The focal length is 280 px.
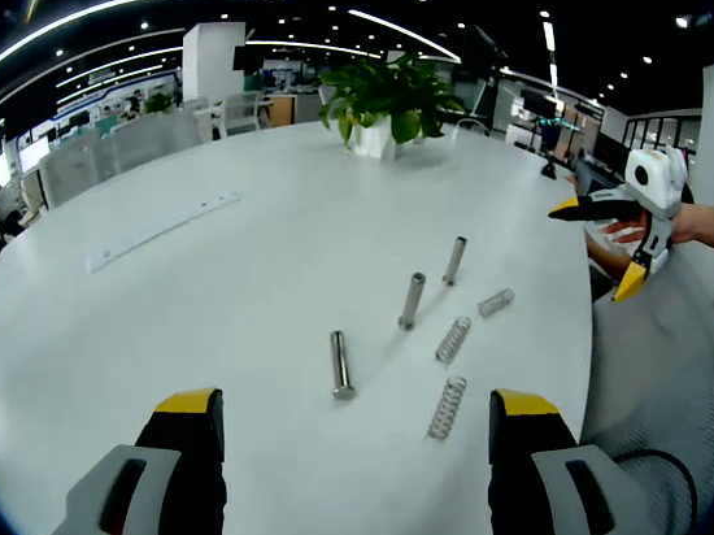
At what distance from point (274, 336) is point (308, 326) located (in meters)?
0.032

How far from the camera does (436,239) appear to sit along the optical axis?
378 millimetres

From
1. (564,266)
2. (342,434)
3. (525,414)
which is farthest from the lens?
(564,266)

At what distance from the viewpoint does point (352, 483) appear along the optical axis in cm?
13.6

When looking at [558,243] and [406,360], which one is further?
[558,243]

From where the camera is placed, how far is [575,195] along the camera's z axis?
2.532ft

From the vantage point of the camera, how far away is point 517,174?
2.608ft

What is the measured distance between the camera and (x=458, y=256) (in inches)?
10.94

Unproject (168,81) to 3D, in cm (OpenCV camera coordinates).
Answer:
(-368.8, -375.2, 351.6)

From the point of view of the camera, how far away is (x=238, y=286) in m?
0.274

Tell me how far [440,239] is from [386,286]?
5.41 inches

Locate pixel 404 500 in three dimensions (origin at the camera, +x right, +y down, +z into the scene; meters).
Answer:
(0.032, 0.148, 0.127)

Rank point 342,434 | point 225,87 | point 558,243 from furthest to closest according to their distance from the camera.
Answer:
point 225,87 > point 558,243 > point 342,434

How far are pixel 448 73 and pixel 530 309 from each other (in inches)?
255.95

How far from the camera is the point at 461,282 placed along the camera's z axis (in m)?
0.306

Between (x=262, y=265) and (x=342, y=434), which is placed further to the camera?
(x=262, y=265)

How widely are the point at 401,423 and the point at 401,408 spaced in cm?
1.3

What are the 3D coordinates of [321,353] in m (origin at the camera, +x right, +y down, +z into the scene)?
(-0.029, 0.071, 0.218)

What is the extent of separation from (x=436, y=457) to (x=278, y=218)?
0.361 meters

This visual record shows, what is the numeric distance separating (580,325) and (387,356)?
0.261 meters

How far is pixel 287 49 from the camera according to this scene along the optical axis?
455.0cm

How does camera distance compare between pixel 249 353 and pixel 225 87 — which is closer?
pixel 249 353

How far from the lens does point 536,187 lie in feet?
2.333
